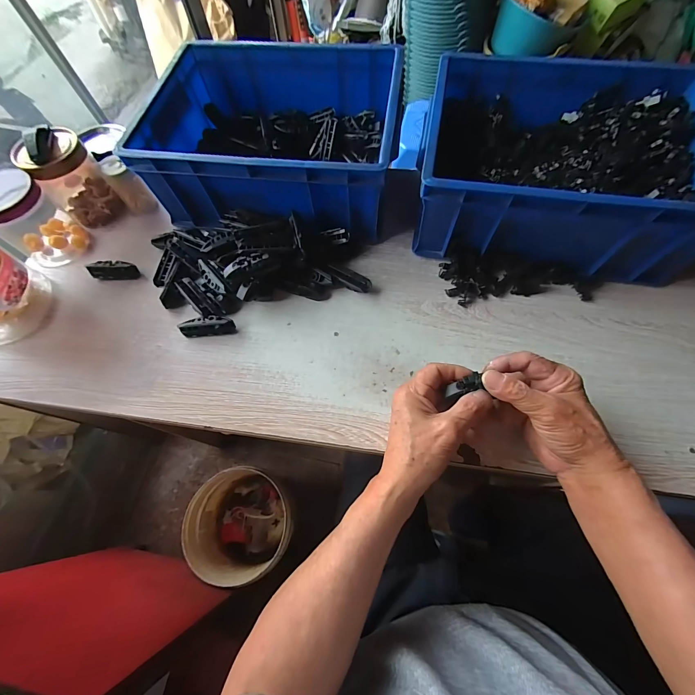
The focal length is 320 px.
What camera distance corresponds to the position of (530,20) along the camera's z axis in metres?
0.959

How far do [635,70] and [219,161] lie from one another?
0.541 m

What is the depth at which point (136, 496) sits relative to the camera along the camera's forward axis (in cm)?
102.9

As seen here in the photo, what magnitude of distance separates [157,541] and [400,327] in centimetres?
108.2

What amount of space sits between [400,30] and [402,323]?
1384 millimetres

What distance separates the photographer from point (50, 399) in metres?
0.391

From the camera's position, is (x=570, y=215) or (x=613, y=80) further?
(x=613, y=80)

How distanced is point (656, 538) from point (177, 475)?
117.9cm

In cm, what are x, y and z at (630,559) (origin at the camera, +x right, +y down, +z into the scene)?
(22.7, 17.0, 25.6)

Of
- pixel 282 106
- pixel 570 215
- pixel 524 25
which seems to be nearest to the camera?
pixel 570 215

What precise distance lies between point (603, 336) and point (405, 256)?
27.2 cm

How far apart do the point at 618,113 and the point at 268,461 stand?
1.136m

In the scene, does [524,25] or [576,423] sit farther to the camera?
[524,25]

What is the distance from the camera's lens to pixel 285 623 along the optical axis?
0.273 metres

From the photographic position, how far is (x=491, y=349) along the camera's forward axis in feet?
1.297

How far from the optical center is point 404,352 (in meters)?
0.404

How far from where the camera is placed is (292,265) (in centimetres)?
42.5

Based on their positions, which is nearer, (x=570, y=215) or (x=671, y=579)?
(x=671, y=579)

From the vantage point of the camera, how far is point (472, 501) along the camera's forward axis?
1.003 metres

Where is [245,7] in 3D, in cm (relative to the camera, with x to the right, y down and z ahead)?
(-49.1, -163.1, 152.4)

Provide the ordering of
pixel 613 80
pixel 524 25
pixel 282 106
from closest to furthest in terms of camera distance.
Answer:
pixel 613 80 < pixel 282 106 < pixel 524 25

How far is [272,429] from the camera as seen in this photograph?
0.369m

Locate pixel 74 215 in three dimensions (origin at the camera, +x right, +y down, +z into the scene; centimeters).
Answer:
(-42.9, -20.8, 50.0)
